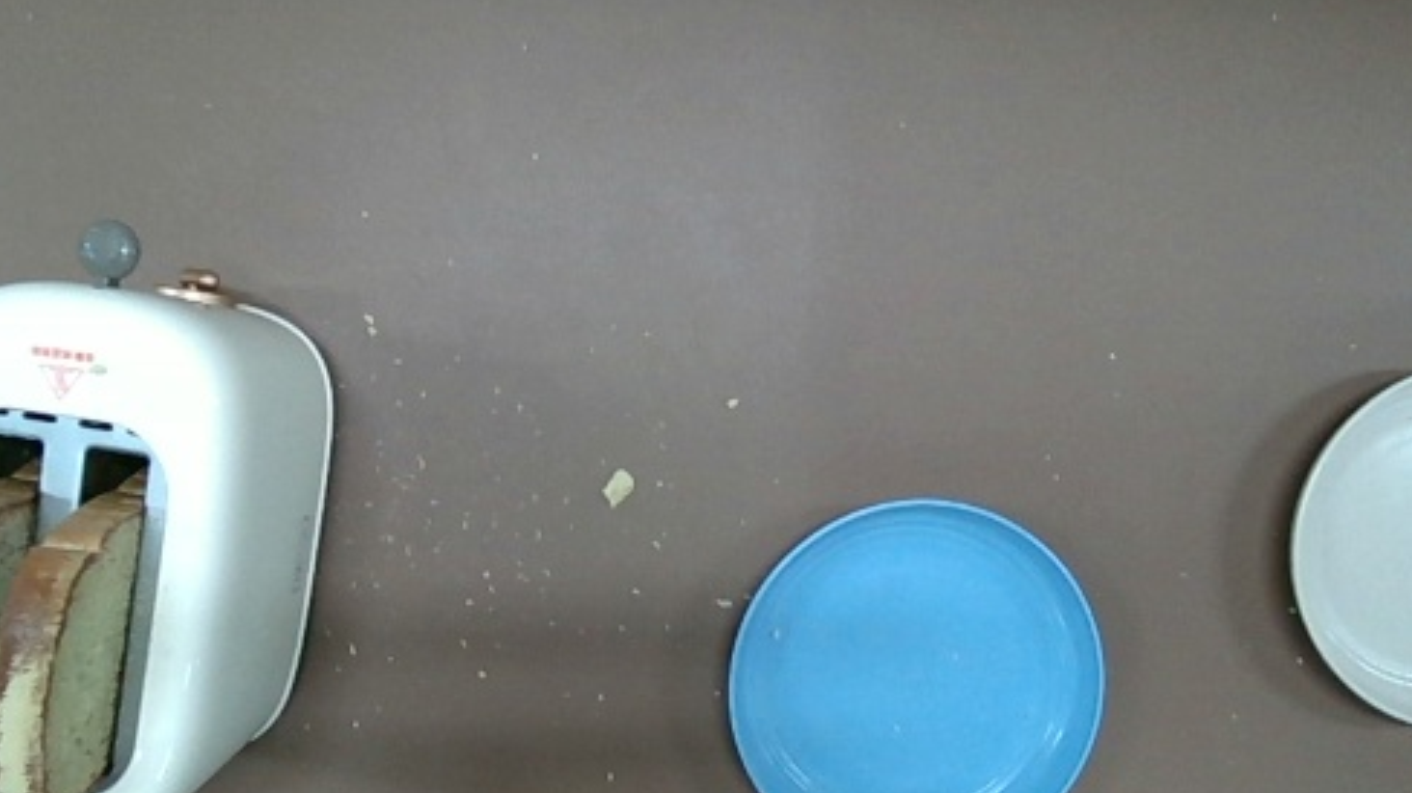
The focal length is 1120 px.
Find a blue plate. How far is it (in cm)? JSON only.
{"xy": [915, 681], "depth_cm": 60.0}
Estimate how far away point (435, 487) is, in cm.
59.3
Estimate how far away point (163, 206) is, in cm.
58.0
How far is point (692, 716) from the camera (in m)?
0.60
